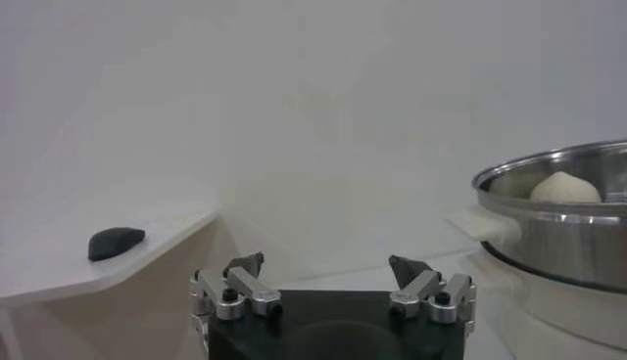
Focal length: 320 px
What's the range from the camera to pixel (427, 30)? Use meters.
0.633 meters.

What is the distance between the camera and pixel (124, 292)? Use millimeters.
796 millimeters.

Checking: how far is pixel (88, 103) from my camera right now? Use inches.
27.4 inches.

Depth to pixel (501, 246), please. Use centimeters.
34.0 centimeters.

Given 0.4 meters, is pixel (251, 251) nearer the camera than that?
No.

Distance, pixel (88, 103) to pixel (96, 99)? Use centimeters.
2.1 centimeters.

